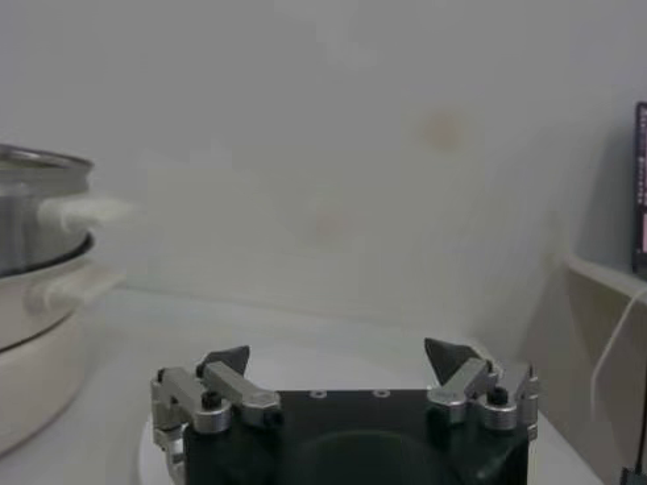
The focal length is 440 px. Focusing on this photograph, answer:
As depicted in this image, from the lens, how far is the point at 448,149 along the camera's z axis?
2.177 feet

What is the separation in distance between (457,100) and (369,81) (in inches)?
5.30

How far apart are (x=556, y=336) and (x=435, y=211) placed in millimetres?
302

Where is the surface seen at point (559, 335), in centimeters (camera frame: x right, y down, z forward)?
(39.5, 15.5, 72.7)

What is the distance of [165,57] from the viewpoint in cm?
63.7

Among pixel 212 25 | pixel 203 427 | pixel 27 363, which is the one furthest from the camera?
pixel 212 25

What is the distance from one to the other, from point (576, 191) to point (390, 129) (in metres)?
0.310

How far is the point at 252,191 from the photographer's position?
67.0cm

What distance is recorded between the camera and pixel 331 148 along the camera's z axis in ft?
2.164

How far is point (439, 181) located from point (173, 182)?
16.04 inches

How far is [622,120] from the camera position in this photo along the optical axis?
2.179ft

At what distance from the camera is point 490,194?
2.228ft

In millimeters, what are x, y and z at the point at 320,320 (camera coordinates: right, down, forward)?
(-4, 123, 683)

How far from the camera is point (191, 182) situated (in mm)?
666

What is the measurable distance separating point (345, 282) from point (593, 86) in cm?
47.5

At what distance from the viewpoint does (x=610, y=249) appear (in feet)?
2.308

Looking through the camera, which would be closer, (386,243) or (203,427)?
(203,427)

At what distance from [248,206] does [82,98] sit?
0.293m

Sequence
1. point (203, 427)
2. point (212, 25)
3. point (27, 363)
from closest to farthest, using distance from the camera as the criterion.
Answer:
point (203, 427), point (27, 363), point (212, 25)

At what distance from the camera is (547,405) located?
750mm

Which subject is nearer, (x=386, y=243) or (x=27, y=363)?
(x=27, y=363)

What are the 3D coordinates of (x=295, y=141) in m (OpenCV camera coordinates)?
(-0.041, -0.151, 0.656)

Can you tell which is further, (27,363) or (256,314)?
(256,314)
